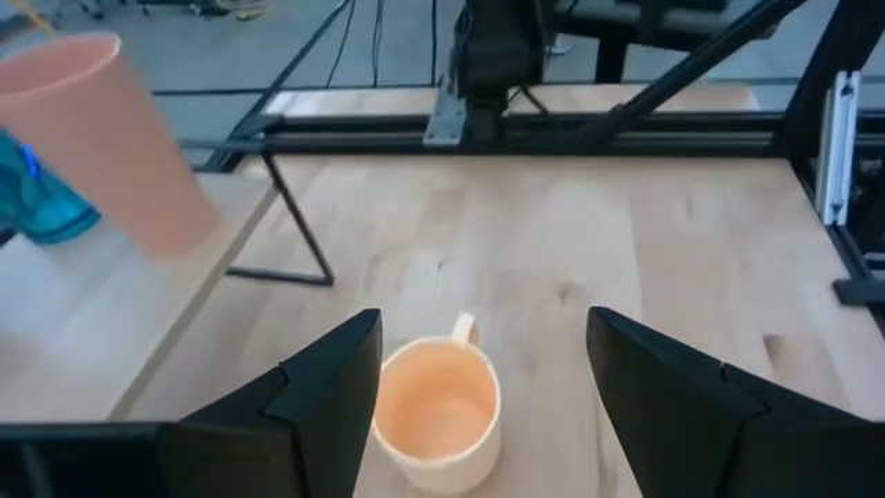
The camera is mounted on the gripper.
Input: How far forward of the tool tip is the blue cup located at column 47, row 213, along the tool axis?
Output: 9.0in
Input: Estimate the distance between the fingertips and the handle located at column 465, row 332.
Output: 8.8in
Input: What left-right shift would put the TCP in line with the blue cup located at column 47, row 213?
Output: left: 12.4in
